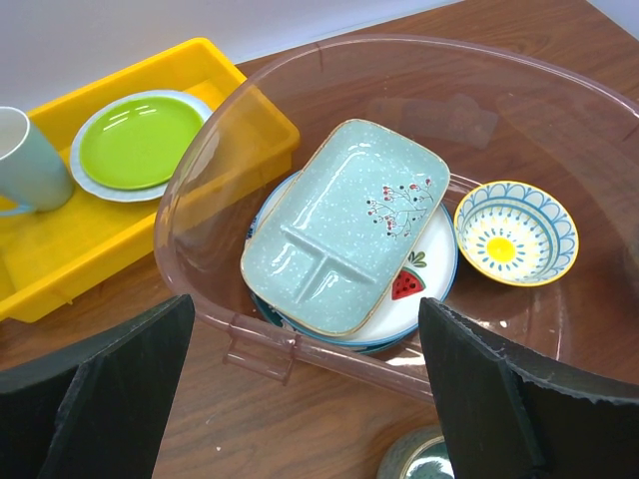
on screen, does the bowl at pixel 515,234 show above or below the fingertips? The bowl at pixel 515,234 appears above the fingertips in the 2D image.
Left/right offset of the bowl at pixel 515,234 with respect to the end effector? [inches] To line the gripper up with the bowl at pixel 515,234, it needs to move 8.9 in to the right.
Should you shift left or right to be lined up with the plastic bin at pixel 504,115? The lateral correction needed for the plastic bin at pixel 504,115 is to the right.
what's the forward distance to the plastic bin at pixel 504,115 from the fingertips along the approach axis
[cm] Looking down the gripper's axis, the fingertips are behind the plastic bin at pixel 504,115 by 29.2 cm.
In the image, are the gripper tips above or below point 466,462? In the image, the gripper tips are above point 466,462.
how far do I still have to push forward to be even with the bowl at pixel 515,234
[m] The forward distance from the fingertips along the gripper's pointing direction to the bowl at pixel 515,234 is 0.218 m.
